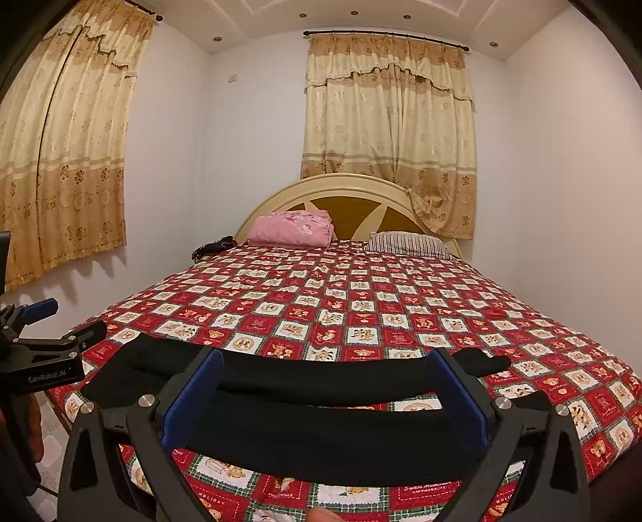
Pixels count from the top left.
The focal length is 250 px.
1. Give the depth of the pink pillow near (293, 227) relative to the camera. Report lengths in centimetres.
roughly 165.1 cm
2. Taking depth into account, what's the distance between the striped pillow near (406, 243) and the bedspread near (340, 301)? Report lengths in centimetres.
roughly 101.7 cm
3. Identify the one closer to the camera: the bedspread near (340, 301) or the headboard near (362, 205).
the bedspread
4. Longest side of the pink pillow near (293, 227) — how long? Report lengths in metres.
roughly 0.577 m
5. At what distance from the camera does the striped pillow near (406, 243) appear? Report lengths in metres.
roughly 1.638 m
